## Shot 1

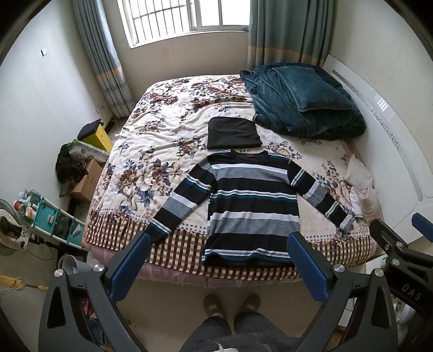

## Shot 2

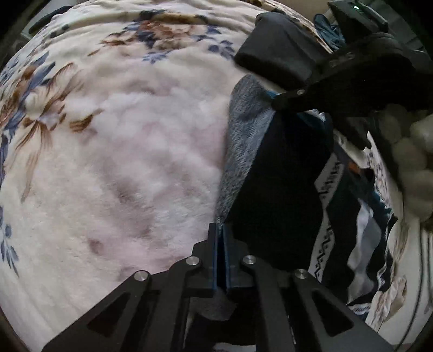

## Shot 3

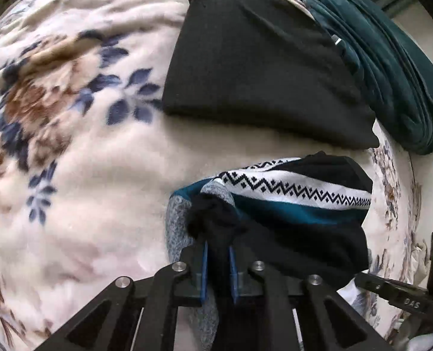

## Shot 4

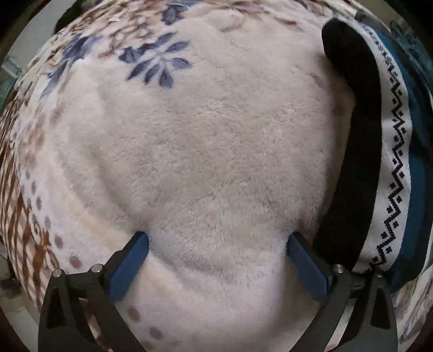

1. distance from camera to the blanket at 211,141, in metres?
0.098
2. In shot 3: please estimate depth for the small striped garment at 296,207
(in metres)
0.111
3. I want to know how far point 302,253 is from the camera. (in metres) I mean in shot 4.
0.085
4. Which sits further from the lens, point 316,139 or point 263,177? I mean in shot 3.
point 316,139
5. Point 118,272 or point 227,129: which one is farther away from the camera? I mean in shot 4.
point 227,129
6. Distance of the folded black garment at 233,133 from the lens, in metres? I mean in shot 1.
0.939
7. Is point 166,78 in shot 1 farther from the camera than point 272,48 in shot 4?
Yes
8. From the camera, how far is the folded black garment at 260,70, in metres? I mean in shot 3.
0.124
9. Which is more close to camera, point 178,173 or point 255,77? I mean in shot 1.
point 178,173
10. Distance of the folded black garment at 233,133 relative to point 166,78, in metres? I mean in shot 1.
1.405
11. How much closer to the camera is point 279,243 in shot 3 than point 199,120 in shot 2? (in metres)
0.022
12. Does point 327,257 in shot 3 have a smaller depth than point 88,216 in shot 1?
Yes
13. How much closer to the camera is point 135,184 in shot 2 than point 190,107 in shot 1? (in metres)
1.025
